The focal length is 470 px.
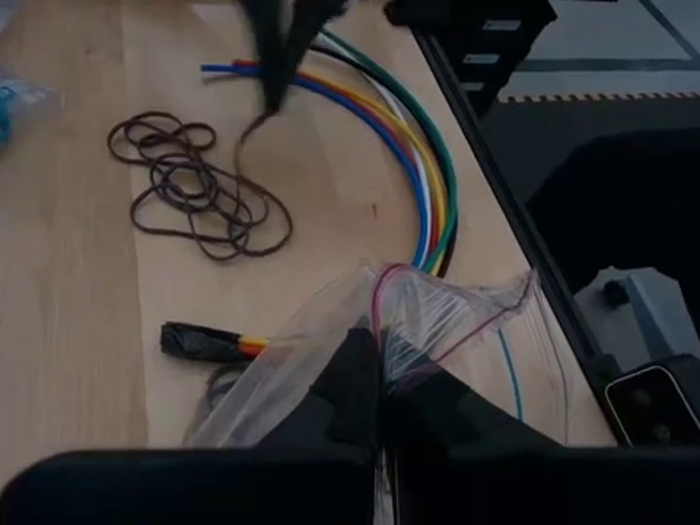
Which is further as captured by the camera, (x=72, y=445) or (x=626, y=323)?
(x=626, y=323)

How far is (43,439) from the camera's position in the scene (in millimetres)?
209

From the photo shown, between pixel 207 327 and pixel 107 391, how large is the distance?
5.7cm

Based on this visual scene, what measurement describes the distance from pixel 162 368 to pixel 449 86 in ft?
1.051

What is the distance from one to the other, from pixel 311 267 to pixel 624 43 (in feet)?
7.374

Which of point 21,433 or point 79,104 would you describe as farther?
point 79,104

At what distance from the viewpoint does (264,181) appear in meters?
0.312

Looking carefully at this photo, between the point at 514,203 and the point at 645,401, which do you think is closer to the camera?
the point at 645,401

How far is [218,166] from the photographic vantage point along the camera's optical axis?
310 mm

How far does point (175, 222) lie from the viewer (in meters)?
0.281

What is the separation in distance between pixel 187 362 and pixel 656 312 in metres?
1.216

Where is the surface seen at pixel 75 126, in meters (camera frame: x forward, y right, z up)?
(0.302, -0.180, 0.089)

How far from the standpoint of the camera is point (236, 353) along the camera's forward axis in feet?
0.781

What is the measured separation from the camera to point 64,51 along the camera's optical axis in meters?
0.334

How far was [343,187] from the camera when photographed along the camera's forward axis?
1.059ft

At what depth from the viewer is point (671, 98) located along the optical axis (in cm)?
182.4

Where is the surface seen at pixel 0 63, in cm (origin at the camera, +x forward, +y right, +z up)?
(31.5, -23.9, 13.6)
